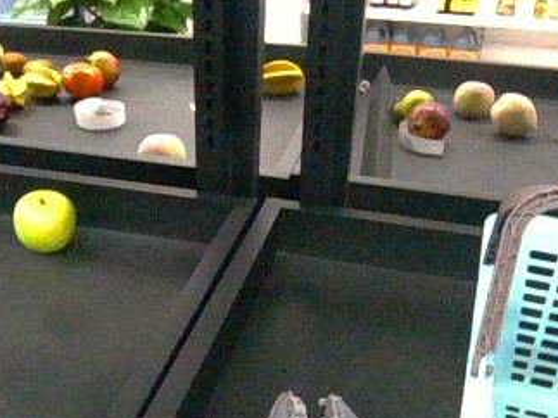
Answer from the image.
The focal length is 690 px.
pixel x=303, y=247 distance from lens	3 feet.
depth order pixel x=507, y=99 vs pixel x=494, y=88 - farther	Pixel x=494, y=88.
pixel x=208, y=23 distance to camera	3 feet.
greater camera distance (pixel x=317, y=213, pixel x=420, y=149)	Pixel x=420, y=149.
